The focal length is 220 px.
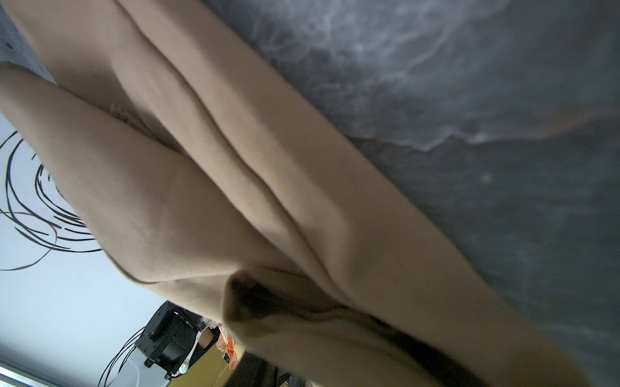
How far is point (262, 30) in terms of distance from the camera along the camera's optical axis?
1.92 inches

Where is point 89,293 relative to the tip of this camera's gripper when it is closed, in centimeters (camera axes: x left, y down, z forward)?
(58.0, 20.3, 48.8)

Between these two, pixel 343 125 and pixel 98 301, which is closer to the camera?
pixel 343 125

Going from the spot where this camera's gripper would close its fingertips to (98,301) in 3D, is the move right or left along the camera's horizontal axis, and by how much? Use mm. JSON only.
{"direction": "left", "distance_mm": 572}

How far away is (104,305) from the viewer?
24.02 inches

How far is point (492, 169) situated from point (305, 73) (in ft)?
0.134

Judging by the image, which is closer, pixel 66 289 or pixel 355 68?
pixel 355 68

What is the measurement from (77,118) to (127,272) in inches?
2.37

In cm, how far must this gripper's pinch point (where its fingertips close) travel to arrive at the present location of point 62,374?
89.1

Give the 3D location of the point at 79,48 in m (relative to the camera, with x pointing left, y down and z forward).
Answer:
(0.079, -0.047, 0.076)

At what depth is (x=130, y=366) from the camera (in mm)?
363

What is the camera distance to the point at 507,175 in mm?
38

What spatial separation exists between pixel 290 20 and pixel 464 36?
0.101ft

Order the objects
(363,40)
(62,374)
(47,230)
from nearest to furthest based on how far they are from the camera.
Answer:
1. (363,40)
2. (47,230)
3. (62,374)

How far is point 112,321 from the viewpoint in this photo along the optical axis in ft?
2.069

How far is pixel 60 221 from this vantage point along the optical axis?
1.707 feet

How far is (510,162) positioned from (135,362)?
540 millimetres

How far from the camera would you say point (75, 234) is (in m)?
0.543

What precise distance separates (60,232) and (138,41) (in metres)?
0.725

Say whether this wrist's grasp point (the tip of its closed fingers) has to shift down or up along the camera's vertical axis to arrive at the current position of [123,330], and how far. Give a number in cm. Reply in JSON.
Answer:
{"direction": "down", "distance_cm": 33.8}

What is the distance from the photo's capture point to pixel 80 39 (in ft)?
0.240

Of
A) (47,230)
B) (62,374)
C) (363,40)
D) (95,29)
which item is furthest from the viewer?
(62,374)

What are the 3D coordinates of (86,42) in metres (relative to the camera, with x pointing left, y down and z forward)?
(0.074, -0.047, 0.073)

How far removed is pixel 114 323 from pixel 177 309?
1.343 ft

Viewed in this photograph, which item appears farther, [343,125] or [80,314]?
[80,314]

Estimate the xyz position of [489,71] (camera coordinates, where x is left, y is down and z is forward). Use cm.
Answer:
(-2.8, -1.7, 3.2)

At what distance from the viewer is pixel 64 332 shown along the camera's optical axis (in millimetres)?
559
